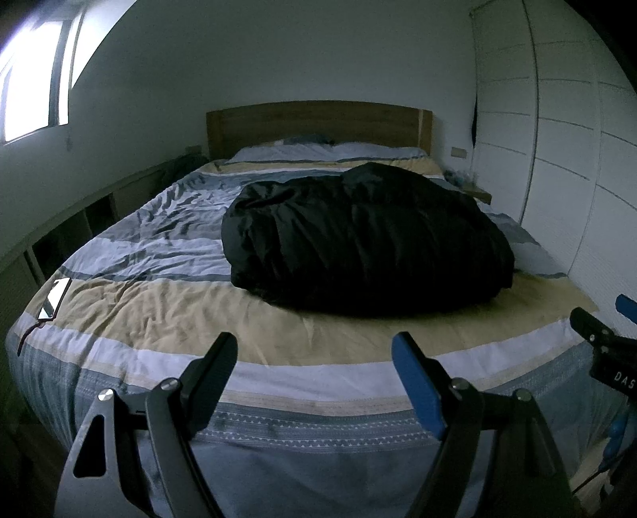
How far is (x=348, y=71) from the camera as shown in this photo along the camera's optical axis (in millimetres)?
1477

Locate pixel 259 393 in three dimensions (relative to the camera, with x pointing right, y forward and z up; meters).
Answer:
(-0.065, 0.256, -0.148)

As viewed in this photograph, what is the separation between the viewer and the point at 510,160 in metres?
1.268

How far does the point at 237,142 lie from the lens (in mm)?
1776

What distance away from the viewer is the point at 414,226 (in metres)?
0.349

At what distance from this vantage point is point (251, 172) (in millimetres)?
1400

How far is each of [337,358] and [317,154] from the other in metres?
1.566

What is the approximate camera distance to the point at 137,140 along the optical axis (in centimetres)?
135.8

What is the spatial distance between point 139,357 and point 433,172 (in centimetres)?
174.5

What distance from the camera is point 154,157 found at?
1.623 meters

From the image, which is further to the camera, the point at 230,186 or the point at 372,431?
the point at 230,186

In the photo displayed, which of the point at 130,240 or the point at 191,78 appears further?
the point at 191,78

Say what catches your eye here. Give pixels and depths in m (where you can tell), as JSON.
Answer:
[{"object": "striped bed", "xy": [167, 303], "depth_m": 0.401}, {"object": "wooden headboard", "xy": [319, 124], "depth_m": 1.691}, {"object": "phone", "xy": [54, 299]}, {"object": "low shelf", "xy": [72, 223]}, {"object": "large black puffy garment", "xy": [366, 239], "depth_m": 0.340}]

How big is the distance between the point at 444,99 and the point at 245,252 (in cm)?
220.4

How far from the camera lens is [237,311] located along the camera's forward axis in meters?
0.384

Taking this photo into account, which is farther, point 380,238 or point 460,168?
point 460,168

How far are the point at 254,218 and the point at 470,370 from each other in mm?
404

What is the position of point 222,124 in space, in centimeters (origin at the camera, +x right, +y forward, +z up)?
(-78.2, 169.6, 120.3)
